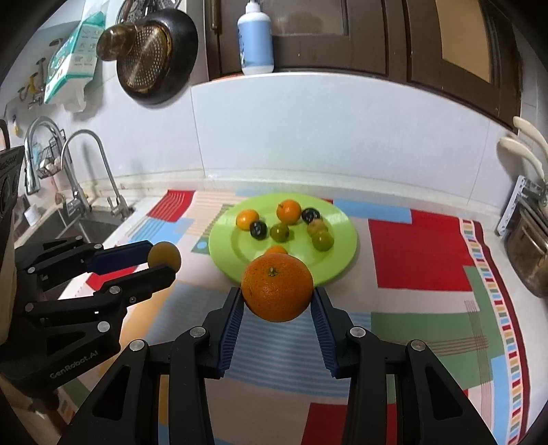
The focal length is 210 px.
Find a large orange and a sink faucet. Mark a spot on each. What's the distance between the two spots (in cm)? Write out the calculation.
Large orange: at (277, 289), depth ~ 10.2 cm
Sink faucet: at (119, 203), depth ~ 41.5 cm
Difference across the image ~ 40.7 cm
Depth difference = 41.5 - 10.2 = 31.3 cm
Distance = sqrt(difference across the image**2 + depth difference**2) = sqrt(40.7**2 + 31.3**2) = 51.3 cm
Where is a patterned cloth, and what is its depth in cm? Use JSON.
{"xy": [421, 253], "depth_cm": 28.1}
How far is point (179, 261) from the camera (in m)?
0.145
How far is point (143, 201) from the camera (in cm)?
46.9
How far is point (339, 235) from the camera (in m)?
0.304
